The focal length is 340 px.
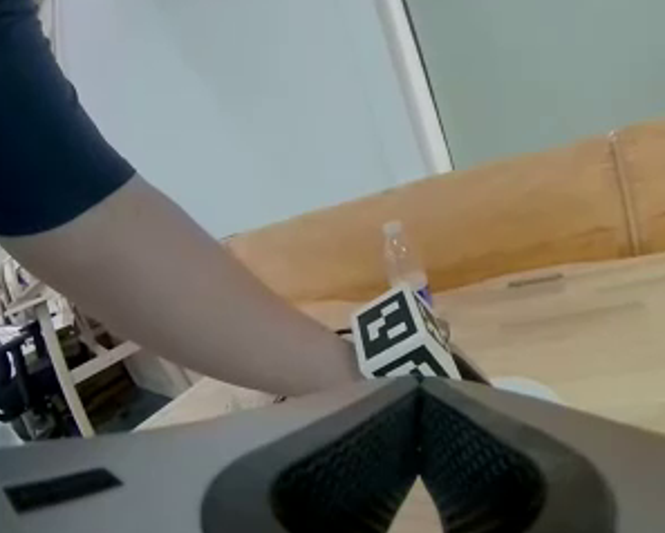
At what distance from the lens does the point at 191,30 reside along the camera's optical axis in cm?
115.8

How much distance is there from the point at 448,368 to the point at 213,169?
1249 mm

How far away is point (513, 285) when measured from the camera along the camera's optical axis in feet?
2.146

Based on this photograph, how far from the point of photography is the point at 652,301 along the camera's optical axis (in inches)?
14.71

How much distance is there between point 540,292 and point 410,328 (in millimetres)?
447

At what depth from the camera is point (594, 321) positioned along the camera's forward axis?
41.6cm

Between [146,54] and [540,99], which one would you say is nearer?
[540,99]

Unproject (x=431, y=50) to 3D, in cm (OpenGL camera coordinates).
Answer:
(25.5, 62.1, -82.0)

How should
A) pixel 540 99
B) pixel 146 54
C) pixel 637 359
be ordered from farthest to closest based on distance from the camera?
pixel 146 54, pixel 540 99, pixel 637 359

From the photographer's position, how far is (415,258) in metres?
0.560

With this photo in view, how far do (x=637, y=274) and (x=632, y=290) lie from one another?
63 millimetres

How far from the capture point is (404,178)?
84.5 centimetres

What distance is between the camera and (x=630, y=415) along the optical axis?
0.252 metres

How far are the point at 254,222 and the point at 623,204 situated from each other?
3.773ft

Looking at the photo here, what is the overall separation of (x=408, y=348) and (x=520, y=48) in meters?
0.877

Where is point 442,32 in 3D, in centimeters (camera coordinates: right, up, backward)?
(28.0, 66.5, -78.4)

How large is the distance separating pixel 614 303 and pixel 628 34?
728 mm

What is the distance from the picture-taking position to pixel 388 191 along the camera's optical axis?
83.4 cm

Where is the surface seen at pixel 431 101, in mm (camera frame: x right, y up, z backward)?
(263, 467, -856)

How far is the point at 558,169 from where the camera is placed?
58.3cm

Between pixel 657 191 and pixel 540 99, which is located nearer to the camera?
pixel 657 191

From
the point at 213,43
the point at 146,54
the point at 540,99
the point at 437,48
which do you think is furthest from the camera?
the point at 146,54
